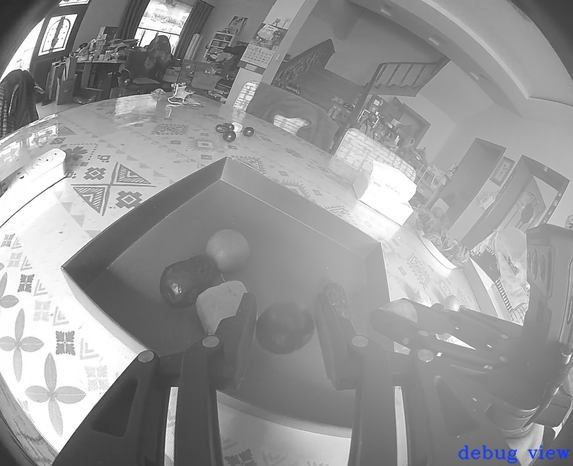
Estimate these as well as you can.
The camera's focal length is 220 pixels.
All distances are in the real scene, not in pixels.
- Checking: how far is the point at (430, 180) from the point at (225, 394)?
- 429.3 centimetres
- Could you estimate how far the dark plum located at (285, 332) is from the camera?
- 9.7 centimetres
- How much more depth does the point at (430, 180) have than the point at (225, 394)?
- 317.1 centimetres
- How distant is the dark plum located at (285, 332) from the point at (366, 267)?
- 20.0 centimetres
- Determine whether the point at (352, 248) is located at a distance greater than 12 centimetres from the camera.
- yes
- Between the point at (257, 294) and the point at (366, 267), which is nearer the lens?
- the point at (257, 294)
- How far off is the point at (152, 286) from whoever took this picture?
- 13.6 centimetres
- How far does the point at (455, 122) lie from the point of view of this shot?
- 320.2 centimetres
